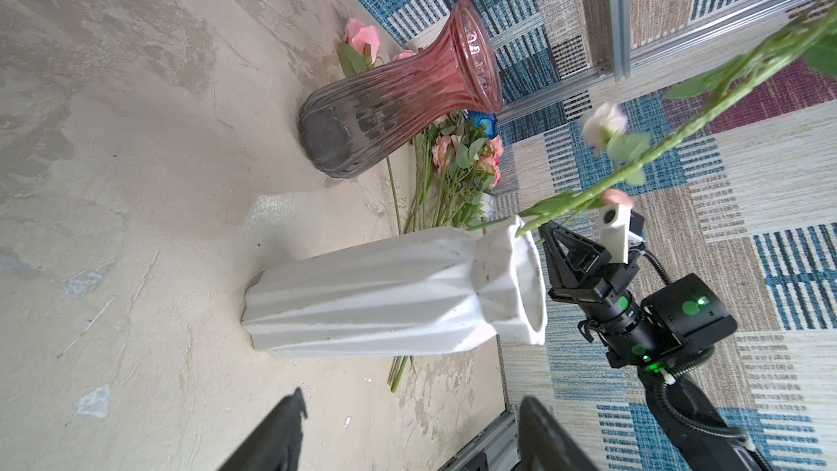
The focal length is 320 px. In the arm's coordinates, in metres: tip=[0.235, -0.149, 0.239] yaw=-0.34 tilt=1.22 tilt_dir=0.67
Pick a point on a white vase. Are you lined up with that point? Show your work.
White vase: at (425, 292)
Going straight down, the gripper lands at: (117, 409)
Gap right in the picture: about 0.070 m
Gap up in the picture: about 0.057 m
Picture right, in the arm's axes = (cos(yaw), sin(yaw)) = (cos(-0.34), sin(-0.34)) = (0.943, -0.333)
Picture up, in the arm's axes = (-sin(yaw), cos(yaw)) = (0.333, 0.943)
Move = gap right * picture right + gap up * picture up = 0.070 * (0.943, -0.333) + 0.057 * (0.333, 0.943) = (0.085, 0.030) m
Target = tip + move = (0.235, -0.149) + (0.085, 0.030) = (0.320, -0.119) m
Distance to move = sqrt(0.085^2 + 0.030^2) = 0.090 m
Lined up (within 0.02 m)? 0.090 >= 0.02, so no
